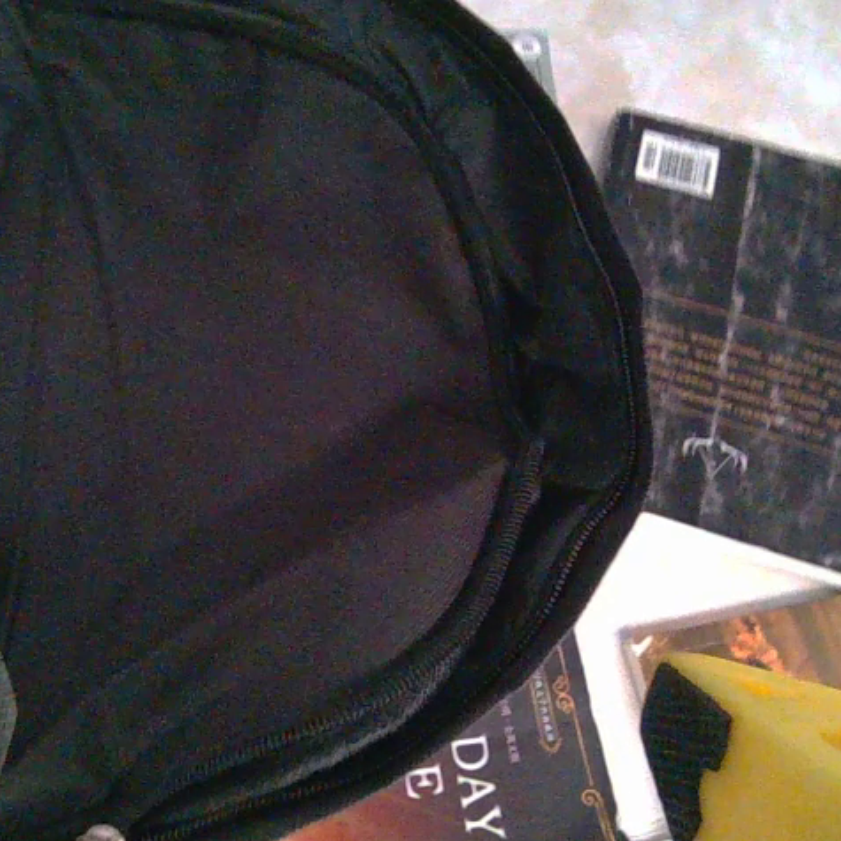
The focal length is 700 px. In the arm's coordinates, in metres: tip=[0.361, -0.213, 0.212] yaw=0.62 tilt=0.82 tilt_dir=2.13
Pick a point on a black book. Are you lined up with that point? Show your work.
Black book: pixel (762, 248)
Going straight down, the gripper lands at: (304, 688)
Offset right in the picture ≈ 0.219 m
Offset up in the picture ≈ 0.199 m
Picture right, in the arm's axes = (cos(yaw), sin(yaw)) = (cos(0.62), sin(0.62)) = (0.814, 0.581)
Picture up, in the arm's axes = (-sin(yaw), cos(yaw)) = (-0.581, 0.814)
Move = offset right × picture right + offset up × picture up = 0.219 × (0.814, 0.581) + 0.199 × (-0.581, 0.814) = (0.063, 0.289) m
New position = tip + move = (0.361, -0.213) + (0.063, 0.289) = (0.424, 0.076) m
Length of the move = √(0.063² + 0.289²) = 0.296 m
Lined up (within 0.02 m)? 0.296 ≥ 0.02, so no
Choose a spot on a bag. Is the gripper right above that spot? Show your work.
Bag: pixel (202, 340)
Going straight down, the gripper lands at: (304, 688)
Offset right in the picture ≈ -0.036 m
Offset up in the picture ≈ 0.114 m
Picture right, in the arm's axes = (cos(yaw), sin(yaw)) = (cos(0.62), sin(0.62)) = (0.814, 0.581)
Picture up, in the arm's axes = (-sin(yaw), cos(yaw)) = (-0.581, 0.814)
Move = offset right × picture right + offset up × picture up = -0.036 × (0.814, 0.581) + 0.114 × (-0.581, 0.814) = (-0.096, 0.072) m
New position = tip + move = (0.361, -0.213) + (-0.096, 0.072) = (0.265, -0.141) m
Length of the move = √((-0.096)² + 0.072²) = 0.120 m
Lined up (within 0.02 m)? 0.120 ≥ 0.02, so no
